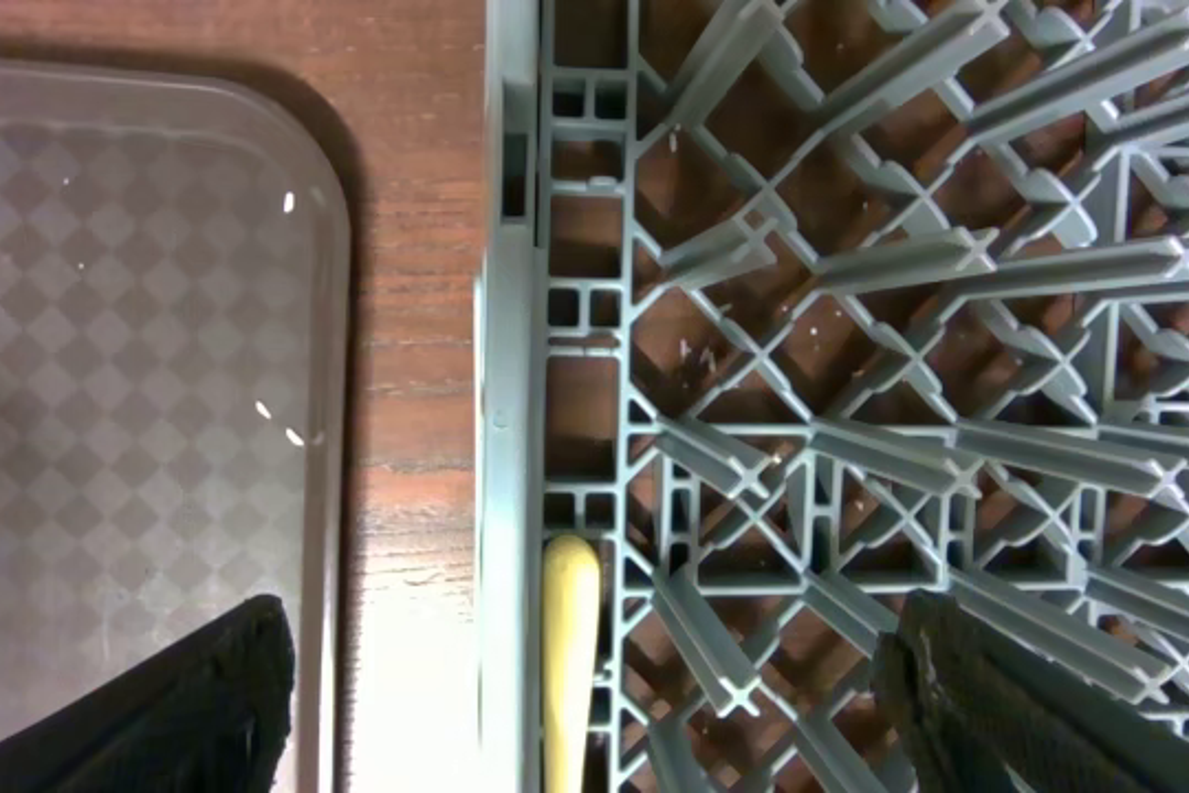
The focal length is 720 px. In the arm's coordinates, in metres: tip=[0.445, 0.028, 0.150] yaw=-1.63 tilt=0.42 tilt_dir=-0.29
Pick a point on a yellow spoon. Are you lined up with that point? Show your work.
Yellow spoon: pixel (569, 560)
Going straight down, the gripper lands at: (549, 541)
Gap right in the image ≈ 0.010 m
Gap up in the image ≈ -0.021 m
Image right, in the arm's axes = (cos(yaw), sin(yaw)) = (cos(-1.63), sin(-1.63)) = (-0.059, -0.998)
Image up, in the arm's axes = (-sin(yaw), cos(yaw)) = (0.998, -0.059)
Move = gap right × image right + gap up × image up = 0.010 × (-0.059, -0.998) + (-0.021) × (0.998, -0.059) = (-0.022, -0.009) m
Target = tip + move = (0.445, 0.028) + (-0.022, -0.009) = (0.423, 0.019) m
Length of the move = √((-0.022)² + (-0.009)²) = 0.024 m
Lined up (within 0.02 m)? 0.024 ≥ 0.02, so no
